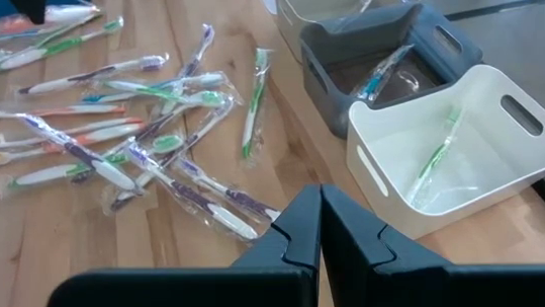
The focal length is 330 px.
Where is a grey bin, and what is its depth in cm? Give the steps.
Pixel: (342, 55)
Edges: (307, 91), (448, 21)
Span in the image = √((448 - 307)² + (91 - 21)²) = 157 px
True span ≈ 20.7 cm
Depth = focal length · true span / span in the image = 330 · 20.7 / 157 = 43.5 cm
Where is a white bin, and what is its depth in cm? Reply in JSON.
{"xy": [504, 154], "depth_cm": 38.6}
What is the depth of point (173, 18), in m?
0.551
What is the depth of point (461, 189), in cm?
36.5
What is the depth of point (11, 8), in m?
0.556
